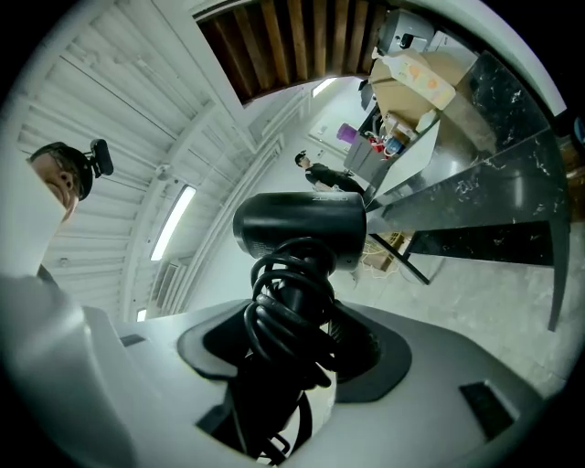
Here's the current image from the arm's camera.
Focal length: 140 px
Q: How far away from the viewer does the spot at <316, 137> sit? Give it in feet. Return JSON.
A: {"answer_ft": 9.1}
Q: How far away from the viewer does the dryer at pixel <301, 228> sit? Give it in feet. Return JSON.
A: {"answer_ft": 0.4}
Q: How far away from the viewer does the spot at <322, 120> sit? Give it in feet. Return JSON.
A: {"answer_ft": 9.1}
